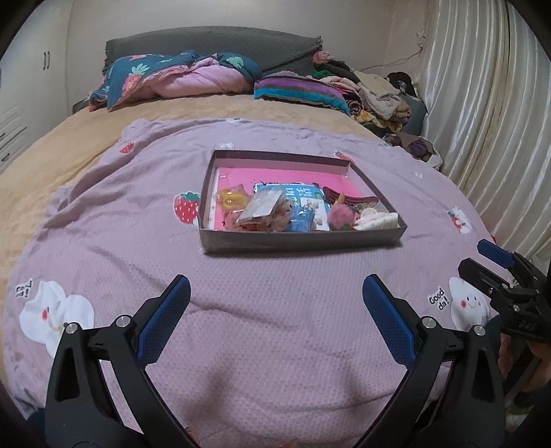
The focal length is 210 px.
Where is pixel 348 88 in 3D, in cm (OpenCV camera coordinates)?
(60.1, -107.4, 142.3)

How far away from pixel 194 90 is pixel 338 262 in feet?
4.022

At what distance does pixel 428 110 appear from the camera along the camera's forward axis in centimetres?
139.9

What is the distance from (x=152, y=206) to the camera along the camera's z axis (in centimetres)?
28.8

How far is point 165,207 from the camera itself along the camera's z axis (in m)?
0.290

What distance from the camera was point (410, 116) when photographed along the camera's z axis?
151.6 cm

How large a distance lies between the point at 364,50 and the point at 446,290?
254.5 centimetres

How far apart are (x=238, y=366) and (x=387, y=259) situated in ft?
0.811

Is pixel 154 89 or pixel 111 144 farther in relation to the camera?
pixel 154 89

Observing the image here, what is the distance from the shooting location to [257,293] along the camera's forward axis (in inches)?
8.49

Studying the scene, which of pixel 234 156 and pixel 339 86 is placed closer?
pixel 234 156

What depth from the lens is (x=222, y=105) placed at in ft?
2.854

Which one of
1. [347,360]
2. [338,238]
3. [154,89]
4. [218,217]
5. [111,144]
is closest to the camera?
[347,360]

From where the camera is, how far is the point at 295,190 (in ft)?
1.241

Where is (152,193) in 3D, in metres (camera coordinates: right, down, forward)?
(-0.200, -0.042, 0.303)

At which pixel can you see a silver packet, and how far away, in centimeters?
(262, 205), 25.5 centimeters

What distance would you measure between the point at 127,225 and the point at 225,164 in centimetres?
22.6

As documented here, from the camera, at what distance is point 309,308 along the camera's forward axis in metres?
0.210

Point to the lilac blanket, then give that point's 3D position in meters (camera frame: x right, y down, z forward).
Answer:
(276, 345), at (0.001, 0.119, 0.176)
